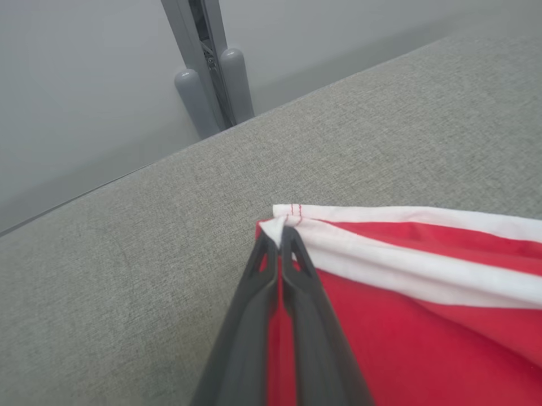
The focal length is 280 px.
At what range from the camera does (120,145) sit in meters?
0.456

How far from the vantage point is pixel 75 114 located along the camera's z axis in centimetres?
39.4

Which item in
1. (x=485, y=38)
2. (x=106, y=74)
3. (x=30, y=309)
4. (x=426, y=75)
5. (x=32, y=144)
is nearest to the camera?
(x=30, y=309)

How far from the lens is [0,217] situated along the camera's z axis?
1.518 feet

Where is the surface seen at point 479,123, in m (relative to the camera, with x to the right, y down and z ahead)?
(0.155, -0.060, 0.198)

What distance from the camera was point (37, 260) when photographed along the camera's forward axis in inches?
7.22

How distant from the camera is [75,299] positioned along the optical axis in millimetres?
166

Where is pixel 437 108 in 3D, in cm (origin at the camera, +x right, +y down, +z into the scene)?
(12.9, -7.4, 20.9)

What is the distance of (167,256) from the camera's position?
0.173 m

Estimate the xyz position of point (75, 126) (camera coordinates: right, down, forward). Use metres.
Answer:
(-0.278, -0.110, 0.408)

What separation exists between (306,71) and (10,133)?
0.424m

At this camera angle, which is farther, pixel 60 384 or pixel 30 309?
pixel 30 309

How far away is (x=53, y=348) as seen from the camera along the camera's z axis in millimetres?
153

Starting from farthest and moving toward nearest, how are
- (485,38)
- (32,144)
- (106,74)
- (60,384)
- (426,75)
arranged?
1. (32,144)
2. (106,74)
3. (485,38)
4. (426,75)
5. (60,384)

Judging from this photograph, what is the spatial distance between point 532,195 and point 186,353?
231 millimetres

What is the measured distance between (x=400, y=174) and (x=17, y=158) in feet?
1.650

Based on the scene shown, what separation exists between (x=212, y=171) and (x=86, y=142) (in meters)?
0.342

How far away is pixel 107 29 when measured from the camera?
1.069 ft

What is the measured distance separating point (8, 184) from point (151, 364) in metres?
0.457

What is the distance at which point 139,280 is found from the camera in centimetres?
16.7

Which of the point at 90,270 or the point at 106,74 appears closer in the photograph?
the point at 90,270

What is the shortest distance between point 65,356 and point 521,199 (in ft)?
0.945

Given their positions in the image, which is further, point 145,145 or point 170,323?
point 145,145
